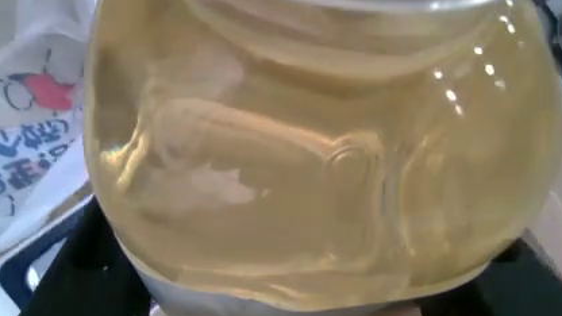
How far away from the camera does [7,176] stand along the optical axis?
0.308m

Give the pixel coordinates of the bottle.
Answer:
(323, 145)

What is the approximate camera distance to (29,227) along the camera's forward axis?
0.938 feet

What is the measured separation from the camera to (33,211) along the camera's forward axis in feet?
0.966

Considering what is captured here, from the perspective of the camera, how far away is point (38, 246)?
11.03 inches
